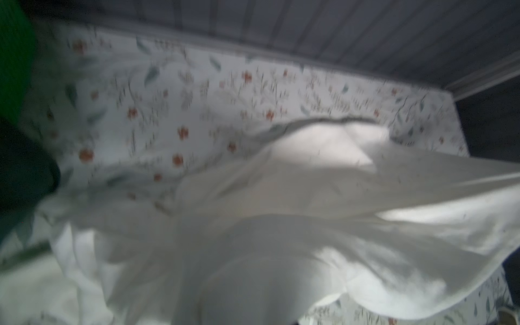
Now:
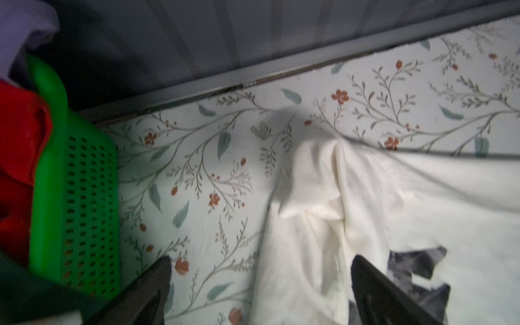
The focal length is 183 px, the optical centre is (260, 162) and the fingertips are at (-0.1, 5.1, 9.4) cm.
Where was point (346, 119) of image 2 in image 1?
[247, 91]
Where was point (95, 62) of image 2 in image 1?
out of view
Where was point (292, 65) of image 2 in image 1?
[222, 46]
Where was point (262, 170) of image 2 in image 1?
[180, 105]
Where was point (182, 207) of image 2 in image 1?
[99, 111]
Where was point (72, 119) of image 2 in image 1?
out of view
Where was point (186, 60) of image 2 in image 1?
[135, 2]
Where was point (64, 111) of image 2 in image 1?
out of view
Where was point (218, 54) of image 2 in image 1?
[164, 9]
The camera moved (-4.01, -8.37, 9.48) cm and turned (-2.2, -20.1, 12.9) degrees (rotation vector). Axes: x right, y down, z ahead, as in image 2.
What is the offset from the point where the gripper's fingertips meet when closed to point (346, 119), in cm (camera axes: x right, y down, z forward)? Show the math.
Same point in image 1: (247, 91)
Lens distortion: small
Corrected for the turn = (247, 91) rotated by (2.2, 20.1, -12.9) degrees = (295, 79)
Parallax in x = 295 - 346 = -51 px
Pixels from centre = 295 - 260 = 35 px
Depth = (focal length * move right - pixels from centre * move ahead) / parallax = (183 * (-4.01) - 35 * 9.48) / (-51) = (-733.83 - 331.8) / (-51) = -1065.63 / (-51) = 20.9 cm
Right of the camera ≈ 9.9 cm
Down from the camera ≈ -4.7 cm
From the fingertips = (right, down, depth) - fingertips = (9.9, -4.7, 20.9) - (-0.1, 5.1, 9.4) = (10.0, -9.8, 11.5) cm
Between the fingers? no
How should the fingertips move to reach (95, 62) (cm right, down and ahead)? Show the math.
Same point in image 1: out of view, so can't triangulate
Depth ≈ 20.5 cm
Right of the camera ≈ -18.6 cm
Down from the camera ≈ -10.6 cm
From the fingertips = (right, down, depth) - fingertips = (-18.6, -10.6, 20.5) - (-0.1, 5.1, 9.4) = (-18.5, -15.7, 11.1) cm
Between the fingers? no
